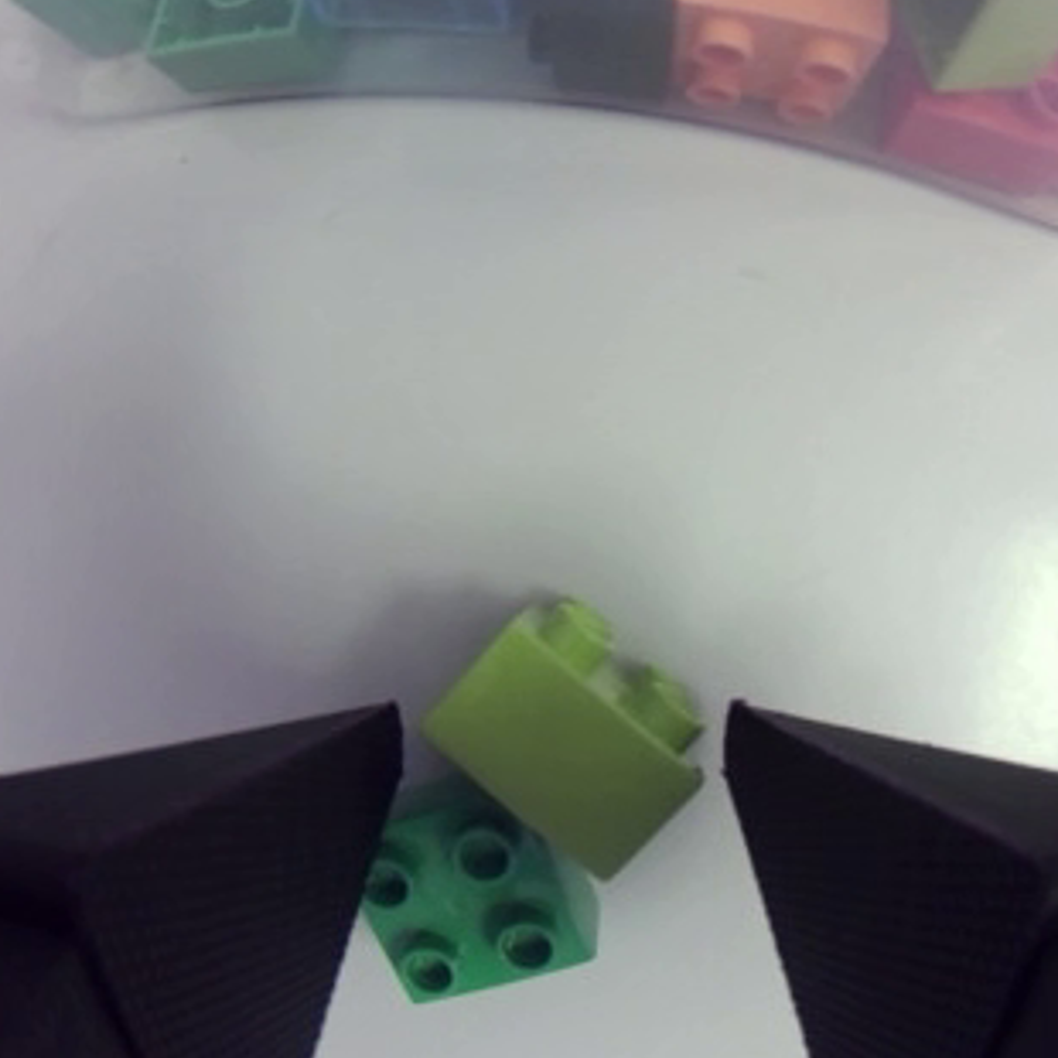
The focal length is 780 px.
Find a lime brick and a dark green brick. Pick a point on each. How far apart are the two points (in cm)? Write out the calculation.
Lime brick: at (564, 738), depth ≈ 10.2 cm
Dark green brick: at (486, 895), depth ≈ 10.6 cm
Offset in the image plane ≈ 2.9 cm
Depth offset = 10.6 - 10.2 = 0.4 cm
Distance = √(offset in the image plane² + depth offset²) = √(2.9² + 0.4²) = 2.9 cm
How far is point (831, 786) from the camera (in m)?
0.078
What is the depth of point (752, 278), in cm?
12.3
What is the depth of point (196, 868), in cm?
5.6
